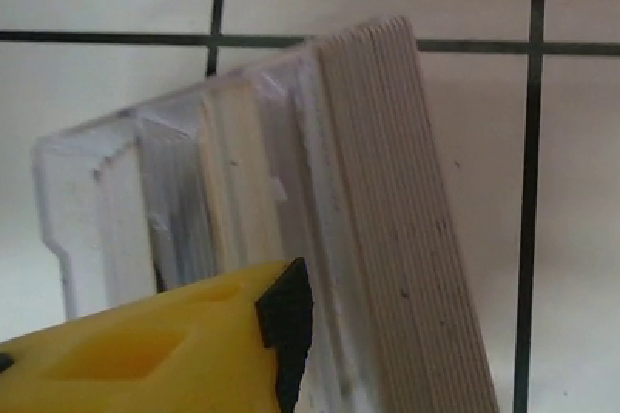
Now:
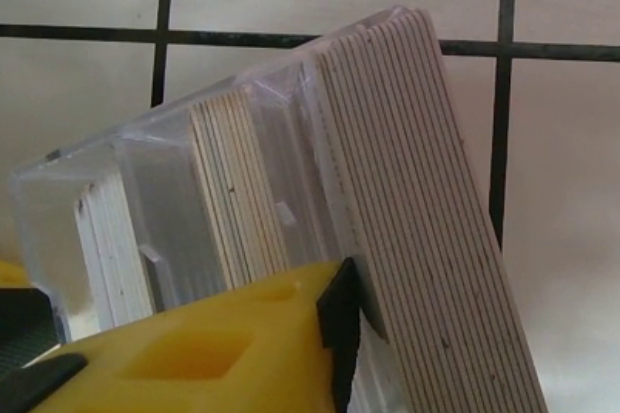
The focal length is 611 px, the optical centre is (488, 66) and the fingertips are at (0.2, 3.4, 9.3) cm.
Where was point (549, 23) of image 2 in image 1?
[576, 24]
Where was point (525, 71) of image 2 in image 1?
[554, 67]
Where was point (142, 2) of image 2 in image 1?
[196, 10]
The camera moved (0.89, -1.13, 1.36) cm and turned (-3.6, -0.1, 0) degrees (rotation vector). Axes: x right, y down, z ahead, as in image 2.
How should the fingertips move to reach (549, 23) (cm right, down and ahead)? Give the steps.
Match in image 1: (576, 24)
Lens distortion: small
Without the rotation = (576, 24) rotated by (3.6, 0.1, 0) degrees = (578, -15)
Disparity in y = -15 − 23 = -38 px
Pixels from centre = -15 − 66 = -81 px
Depth = (focal length × move down − pixels from centre × move ahead) / disparity = (611 × (-1.13) − (-81) × 1.36) / (-38) = (-690.43 − (-110.16)) / (-38) = -580.27 / (-38) = 15.3 cm
Right of the camera = (x − centre x) × depth / focal length = (549 − 488) × 15.3 / 611 = 1.5 cm
Down from the camera = (y − centre y) × depth / focal length = (23 − 66) × 15.3 / 611 = -1.1 cm
Offset = (right, down, depth) − fingertips = (1.5, -1.1, 15.3) − (0.2, 3.4, 9.3) = (1.3, -4.5, 6.0) cm
Between the fingers? no
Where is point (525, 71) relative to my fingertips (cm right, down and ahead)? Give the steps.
Match in image 1: (554, 67)
Lens distortion: small
Without the rotation = (554, 67) rotated by (3.6, 0.1, 0) degrees = (555, 29)
Disparity in y = 29 − 71 = -42 px
Pixels from centre = 29 − 66 = -37 px
Depth = (focal length × move down − pixels from centre × move ahead) / disparity = (611 × (-1.13) − (-37) × 1.36) / (-42) = (-690.43 − (-50.32)) / (-42) = -640.11 / (-42) = 15.2 cm
Right of the camera = (x − centre x) × depth / focal length = (525 − 488) × 15.2 / 611 = 0.9 cm
Down from the camera = (y − centre y) × depth / focal length = (71 − 66) × 15.2 / 611 = 0.1 cm
Offset = (right, down, depth) − fingertips = (0.9, 0.1, 15.2) − (0.2, 3.4, 9.3) = (0.7, -3.3, 5.9) cm
Between the fingers? no
